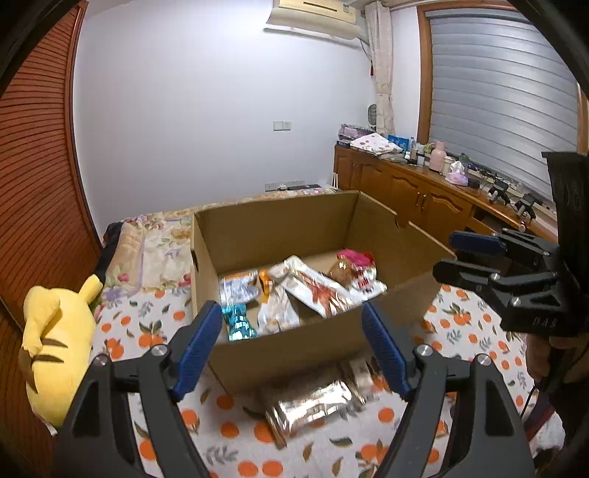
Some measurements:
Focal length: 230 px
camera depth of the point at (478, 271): 113 mm
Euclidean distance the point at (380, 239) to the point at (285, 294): 186 mm
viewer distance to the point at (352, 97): 1945 mm
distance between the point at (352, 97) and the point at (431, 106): 854 mm
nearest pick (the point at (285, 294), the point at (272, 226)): The point at (285, 294)
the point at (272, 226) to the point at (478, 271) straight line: 315 mm
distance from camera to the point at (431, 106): 1416 mm
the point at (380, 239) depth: 370 mm
